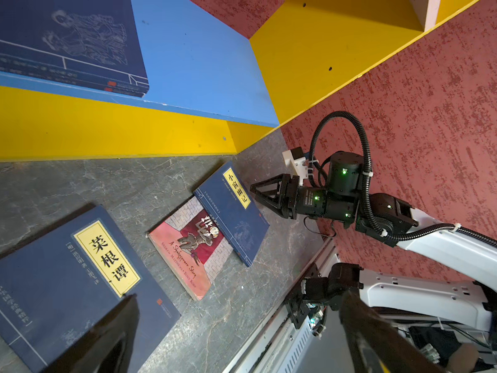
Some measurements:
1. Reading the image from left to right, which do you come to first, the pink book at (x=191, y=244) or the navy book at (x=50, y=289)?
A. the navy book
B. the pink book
A
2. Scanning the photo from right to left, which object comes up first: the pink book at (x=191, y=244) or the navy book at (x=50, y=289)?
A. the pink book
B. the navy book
A
